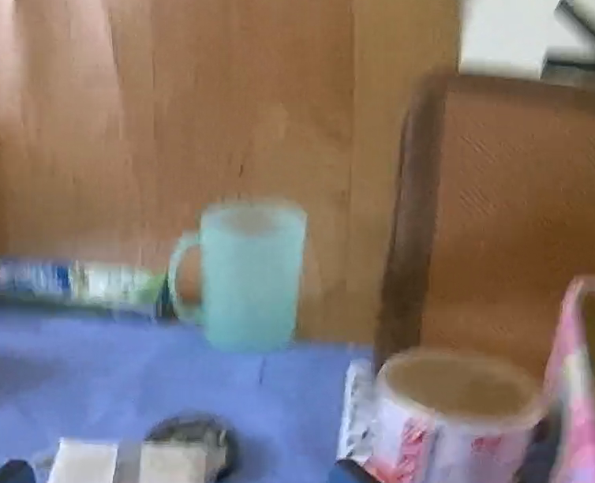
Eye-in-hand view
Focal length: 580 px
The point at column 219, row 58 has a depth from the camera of 49 cm.
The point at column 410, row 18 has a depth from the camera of 46 cm.
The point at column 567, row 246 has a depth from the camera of 44 cm.
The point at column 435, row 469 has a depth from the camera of 24 cm.
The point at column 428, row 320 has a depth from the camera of 47 cm.
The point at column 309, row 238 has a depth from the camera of 51 cm.
